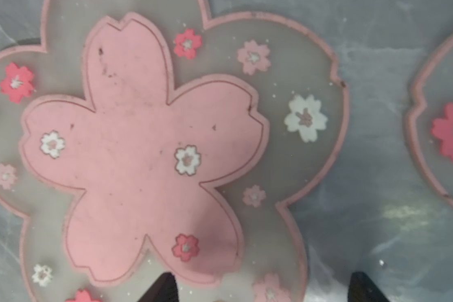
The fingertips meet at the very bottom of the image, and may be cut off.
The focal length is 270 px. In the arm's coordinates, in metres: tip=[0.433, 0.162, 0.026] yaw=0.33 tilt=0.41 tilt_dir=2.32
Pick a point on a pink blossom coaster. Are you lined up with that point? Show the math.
Pink blossom coaster: at (150, 133)
Spot straight below the gripper: (263, 269)
Error right in the picture ~ -0.043 m
Error up in the picture ~ 0.048 m
Picture right, in the arm's axes = (cos(yaw), sin(yaw)) = (cos(0.33), sin(0.33)) = (0.946, 0.324)
Picture up, in the arm's axes = (-sin(yaw), cos(yaw)) = (-0.324, 0.946)
Move = error right * picture right + error up * picture up = -0.043 * (0.946, 0.324) + 0.048 * (-0.324, 0.946) = (-0.056, 0.031) m
Target = tip + move = (0.433, 0.162) + (-0.056, 0.031) = (0.377, 0.193) m
Distance to move = sqrt((-0.056)**2 + 0.031**2) = 0.064 m
Lined up (within 0.02 m)? 0.064 >= 0.02, so no
